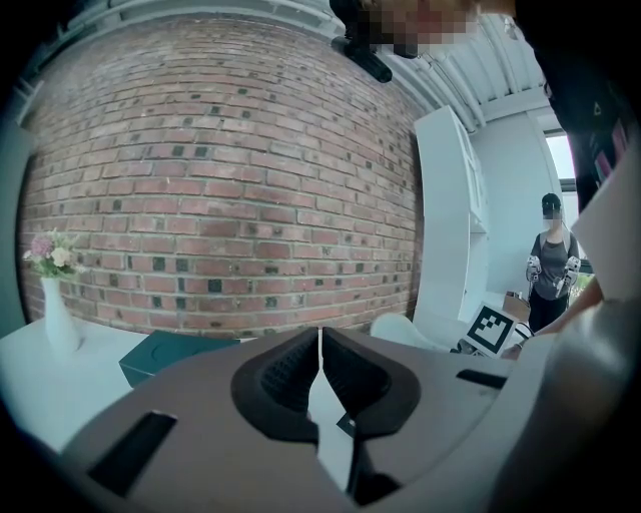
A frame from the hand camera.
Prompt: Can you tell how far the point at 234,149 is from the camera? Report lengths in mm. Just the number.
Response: 407

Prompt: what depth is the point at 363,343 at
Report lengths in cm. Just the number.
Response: 7.4

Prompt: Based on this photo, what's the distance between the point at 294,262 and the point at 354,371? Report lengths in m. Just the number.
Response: 0.473

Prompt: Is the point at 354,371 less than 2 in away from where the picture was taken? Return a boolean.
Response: False

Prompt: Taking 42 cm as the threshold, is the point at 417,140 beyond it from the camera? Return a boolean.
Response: True

